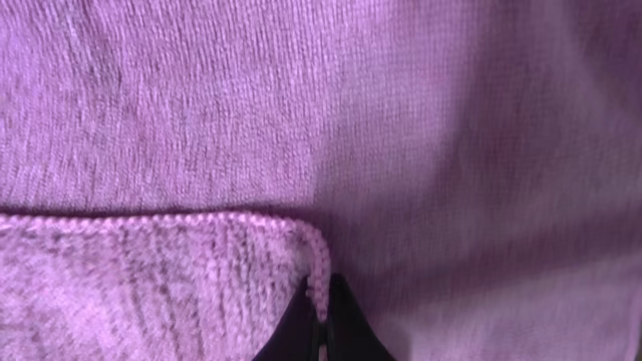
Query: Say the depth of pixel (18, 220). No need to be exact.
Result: around 9 centimetres
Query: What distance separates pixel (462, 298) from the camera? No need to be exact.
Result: around 11 centimetres
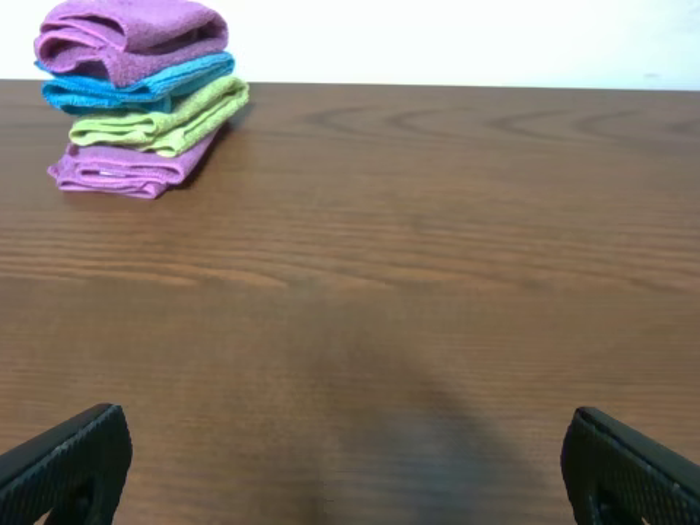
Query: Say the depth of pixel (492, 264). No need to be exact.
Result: around 35 centimetres
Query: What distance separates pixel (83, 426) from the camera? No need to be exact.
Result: around 8 centimetres
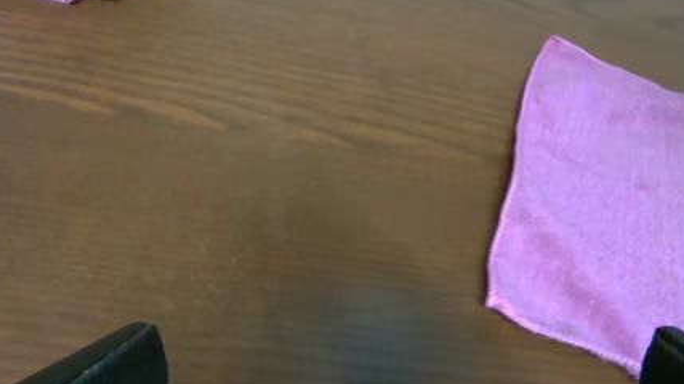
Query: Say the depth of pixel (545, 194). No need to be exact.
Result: around 32 centimetres
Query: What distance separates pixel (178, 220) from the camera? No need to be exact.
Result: around 27 centimetres
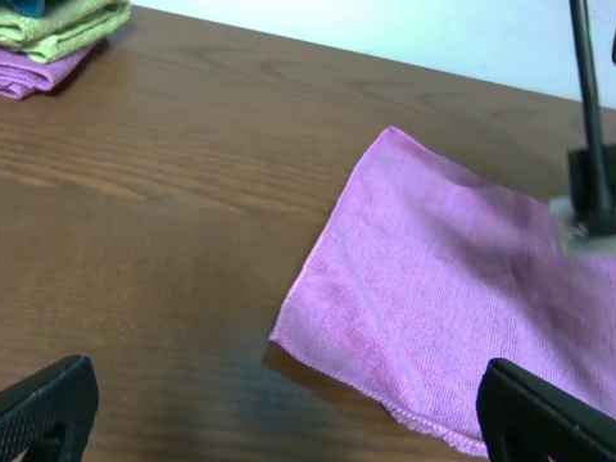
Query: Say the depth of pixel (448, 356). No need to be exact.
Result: around 28 centimetres
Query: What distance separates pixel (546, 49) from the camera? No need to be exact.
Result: around 63 centimetres
